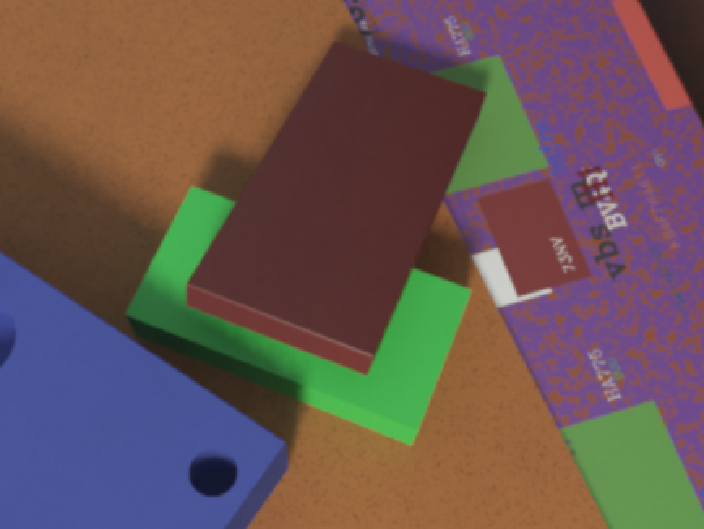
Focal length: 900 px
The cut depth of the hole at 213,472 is 2.8cm.
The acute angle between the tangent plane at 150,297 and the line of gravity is 90 degrees.
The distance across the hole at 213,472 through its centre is 1.6cm.
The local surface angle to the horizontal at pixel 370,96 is 14 degrees.
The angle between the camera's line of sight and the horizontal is 65 degrees.
